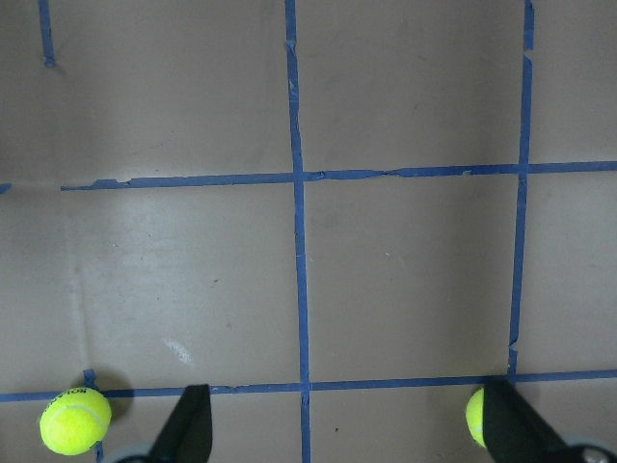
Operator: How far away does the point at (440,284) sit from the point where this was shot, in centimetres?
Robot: 48.9
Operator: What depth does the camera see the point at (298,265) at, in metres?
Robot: 0.483
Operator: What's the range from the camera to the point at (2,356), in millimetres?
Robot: 497
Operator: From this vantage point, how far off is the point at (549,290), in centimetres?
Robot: 49.2
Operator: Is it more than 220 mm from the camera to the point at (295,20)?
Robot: yes
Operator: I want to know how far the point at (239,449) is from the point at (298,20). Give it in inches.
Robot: 18.8
